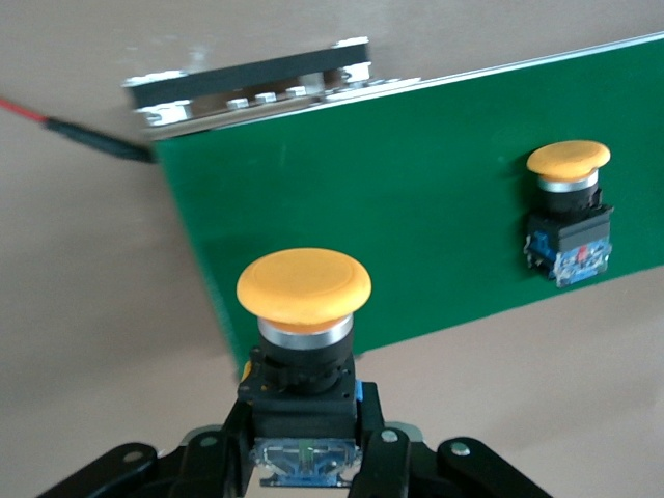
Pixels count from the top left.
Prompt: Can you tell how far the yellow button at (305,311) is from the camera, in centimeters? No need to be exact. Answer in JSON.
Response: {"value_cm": 11}

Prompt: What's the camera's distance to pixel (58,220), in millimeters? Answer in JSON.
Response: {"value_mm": 251}

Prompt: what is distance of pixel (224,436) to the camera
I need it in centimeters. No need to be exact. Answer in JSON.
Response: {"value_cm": 12}

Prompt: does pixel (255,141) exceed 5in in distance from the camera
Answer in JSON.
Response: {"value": true}

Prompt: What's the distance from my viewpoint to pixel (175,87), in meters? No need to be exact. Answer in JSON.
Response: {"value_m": 0.18}

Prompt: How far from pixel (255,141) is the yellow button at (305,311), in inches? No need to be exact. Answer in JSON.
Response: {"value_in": 4}

